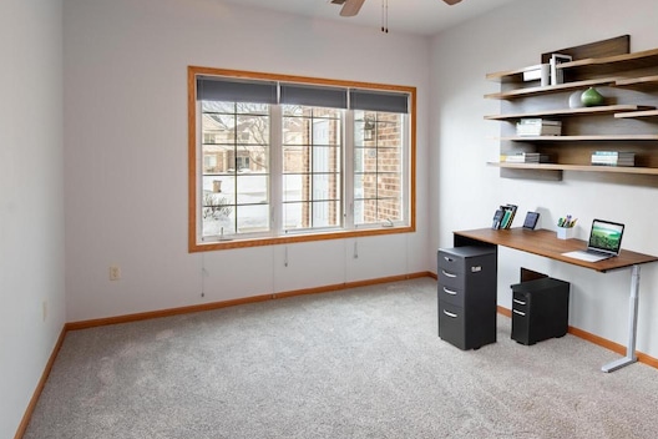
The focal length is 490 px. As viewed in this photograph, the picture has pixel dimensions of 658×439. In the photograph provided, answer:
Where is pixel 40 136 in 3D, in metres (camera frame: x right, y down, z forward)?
(-1.75, -0.51, 3.04)

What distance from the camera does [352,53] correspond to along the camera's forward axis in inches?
190

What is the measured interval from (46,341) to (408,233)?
3440 mm

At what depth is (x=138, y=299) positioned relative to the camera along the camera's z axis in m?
4.21

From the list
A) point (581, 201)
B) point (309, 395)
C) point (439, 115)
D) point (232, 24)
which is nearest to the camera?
point (309, 395)

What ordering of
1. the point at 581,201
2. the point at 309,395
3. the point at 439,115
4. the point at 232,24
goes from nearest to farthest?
1. the point at 309,395
2. the point at 581,201
3. the point at 232,24
4. the point at 439,115

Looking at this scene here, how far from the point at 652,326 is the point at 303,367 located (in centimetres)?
229

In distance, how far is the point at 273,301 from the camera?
4619 millimetres

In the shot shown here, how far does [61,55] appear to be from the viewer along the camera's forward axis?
376 centimetres

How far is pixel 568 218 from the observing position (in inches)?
140

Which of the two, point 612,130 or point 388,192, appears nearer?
point 612,130

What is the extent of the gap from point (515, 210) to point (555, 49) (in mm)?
1310

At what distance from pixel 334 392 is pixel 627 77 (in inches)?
109

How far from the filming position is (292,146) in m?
4.73

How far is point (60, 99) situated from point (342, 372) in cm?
288

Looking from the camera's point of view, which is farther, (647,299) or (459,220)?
(459,220)

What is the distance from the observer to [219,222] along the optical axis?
4522mm

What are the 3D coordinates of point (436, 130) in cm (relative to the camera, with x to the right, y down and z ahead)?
(116, -96, 513)

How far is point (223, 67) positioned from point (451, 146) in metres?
2.35

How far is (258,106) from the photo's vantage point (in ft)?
14.9

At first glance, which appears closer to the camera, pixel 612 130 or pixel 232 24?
pixel 612 130

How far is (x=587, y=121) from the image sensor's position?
343 centimetres

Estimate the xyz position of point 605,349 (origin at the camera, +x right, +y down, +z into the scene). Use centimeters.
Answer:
(195, 92, 335)
